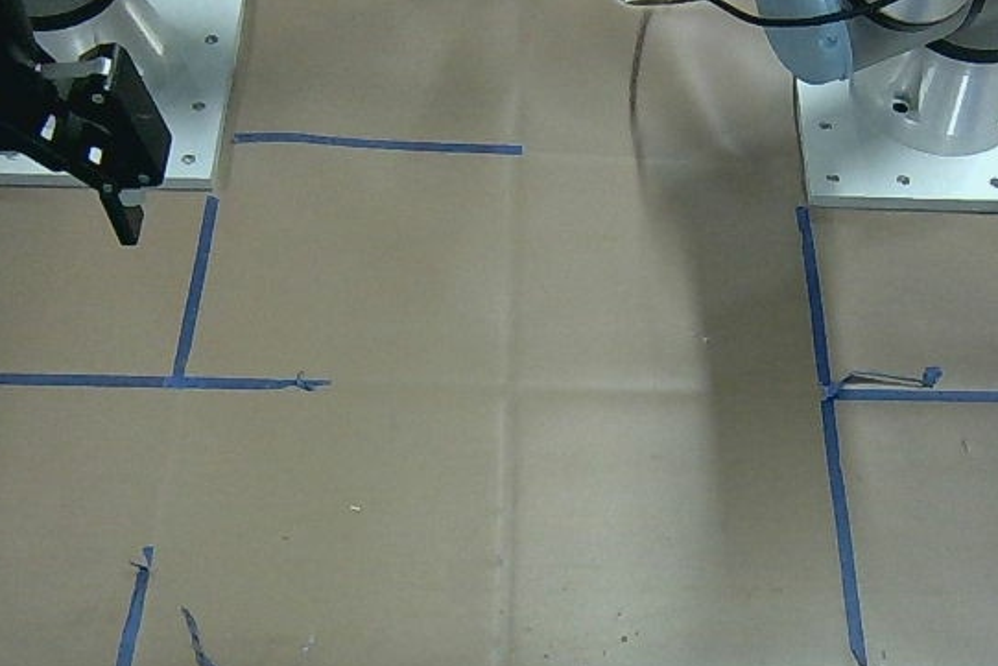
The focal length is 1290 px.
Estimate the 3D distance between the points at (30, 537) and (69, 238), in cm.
27.4
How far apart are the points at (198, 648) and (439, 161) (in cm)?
46.4
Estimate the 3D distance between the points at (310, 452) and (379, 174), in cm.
27.5
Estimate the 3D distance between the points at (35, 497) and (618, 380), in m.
0.429
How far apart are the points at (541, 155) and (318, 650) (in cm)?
47.7
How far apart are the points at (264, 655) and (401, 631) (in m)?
0.091
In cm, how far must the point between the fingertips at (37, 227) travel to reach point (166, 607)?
32.5
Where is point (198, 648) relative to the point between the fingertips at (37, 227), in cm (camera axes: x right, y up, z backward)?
0.1, -23.1, -23.9
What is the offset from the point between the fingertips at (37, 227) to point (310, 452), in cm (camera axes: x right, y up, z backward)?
5.8, -9.8, -31.9
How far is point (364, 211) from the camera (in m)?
1.049
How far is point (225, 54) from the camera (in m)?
1.123
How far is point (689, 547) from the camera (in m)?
0.912
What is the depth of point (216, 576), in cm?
88.7
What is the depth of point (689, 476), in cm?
94.5
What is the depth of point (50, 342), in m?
0.976
